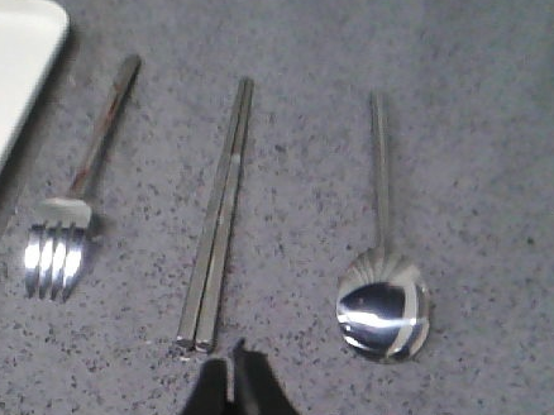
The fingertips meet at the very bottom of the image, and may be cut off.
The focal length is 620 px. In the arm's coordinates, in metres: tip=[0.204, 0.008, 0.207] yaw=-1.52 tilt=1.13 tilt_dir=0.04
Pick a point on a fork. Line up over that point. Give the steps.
Fork: pixel (57, 239)
Going straight down, the gripper lands: below the picture
Gap right in the picture ≈ -0.075 m
Gap up in the picture ≈ 0.129 m
Picture right, in the arm's axes = (cos(yaw), sin(yaw)) = (cos(-1.52), sin(-1.52)) = (0.051, -0.999)
Picture up, in the arm's axes = (-sin(yaw), cos(yaw)) = (0.999, 0.051)
Move = gap right × picture right + gap up × picture up = -0.075 × (0.051, -0.999) + 0.129 × (0.999, 0.051) = (0.125, 0.082) m
Target = tip + move = (0.204, 0.008) + (0.125, 0.082) = (0.329, 0.090) m
Length of the move = √(0.125² + 0.082²) = 0.149 m
Lined up before the move (within 0.02 m)? 0.149 ≥ 0.02, so no
